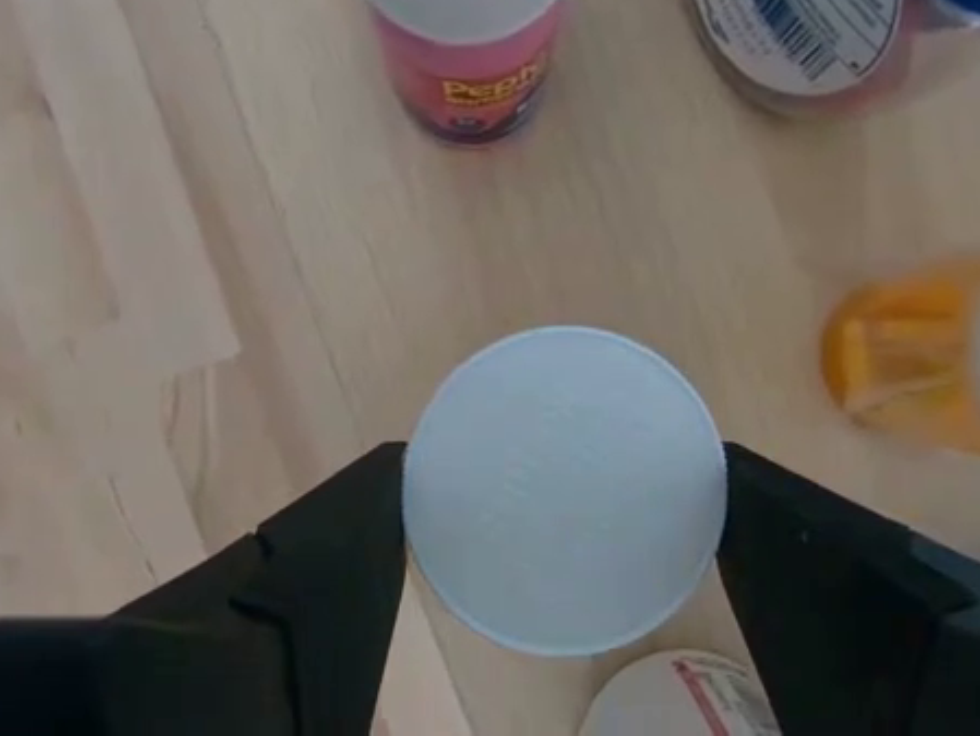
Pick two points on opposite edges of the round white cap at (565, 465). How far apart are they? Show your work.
Real size ≈ 4.5 cm
Opposite edges: (565, 328), (565, 654)
Apparent size = 654 - 328 = 326 px
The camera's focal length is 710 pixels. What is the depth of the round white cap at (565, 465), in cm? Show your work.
Depth = focal length · real size / apparent size = 710 · 4.5 / 326 = 9.8 cm
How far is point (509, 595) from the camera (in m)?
0.097
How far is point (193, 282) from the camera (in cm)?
32.0
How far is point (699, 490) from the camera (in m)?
0.099
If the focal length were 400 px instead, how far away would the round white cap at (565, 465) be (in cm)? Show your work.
Depth = focal length · real size / apparent size = 400 · 4.5 / 326 = 5.5 cm
